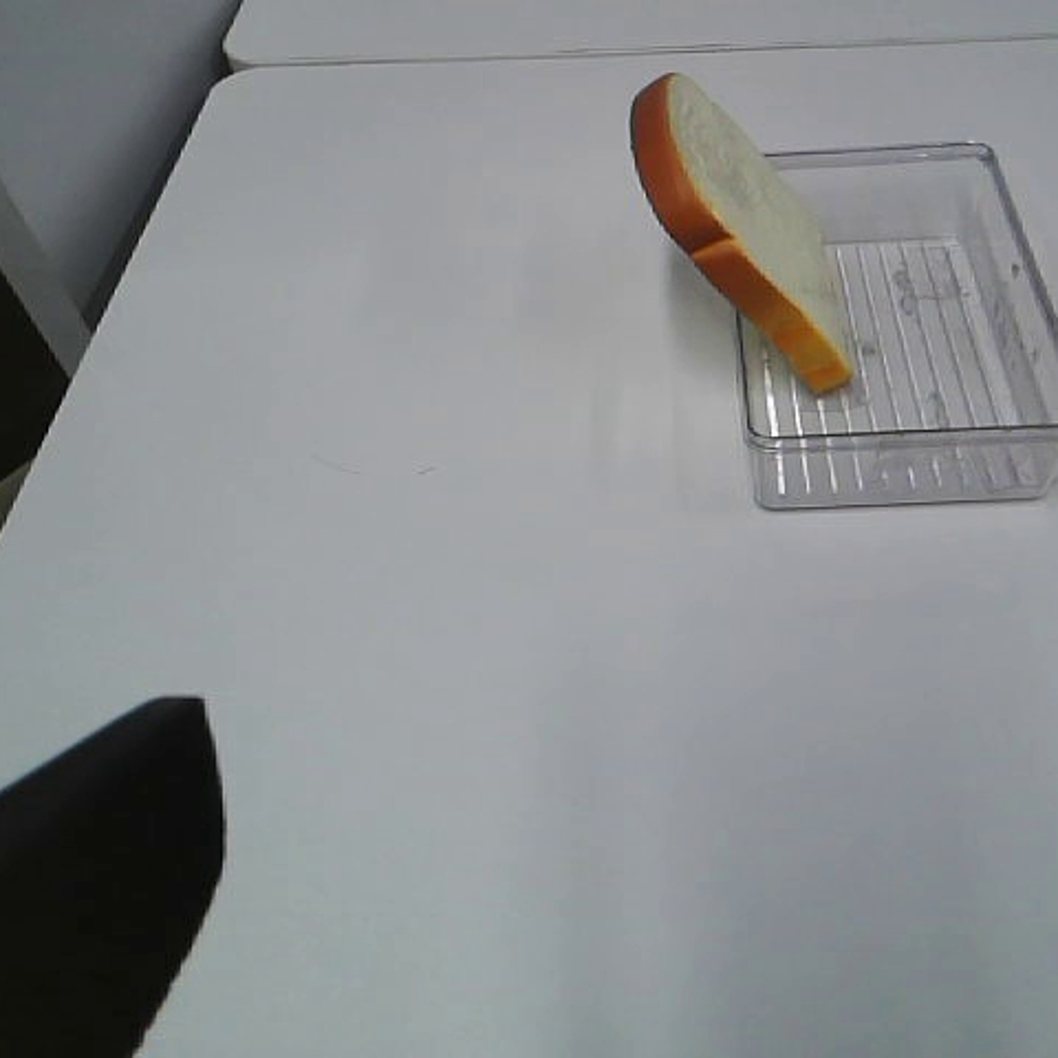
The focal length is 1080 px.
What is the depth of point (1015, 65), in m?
0.674
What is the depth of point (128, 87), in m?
0.631
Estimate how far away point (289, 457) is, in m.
0.484
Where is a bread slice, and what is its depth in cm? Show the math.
Pixel: (715, 192)
Edges: (634, 100), (848, 346)
Size in pixels = √((848 - 634)² + (346 - 100)²) = 326 px
Real size ≈ 14.3 cm
Distance = focal length × real size / size in pixels = 1080 × 14.3 / 326 = 47.4 cm
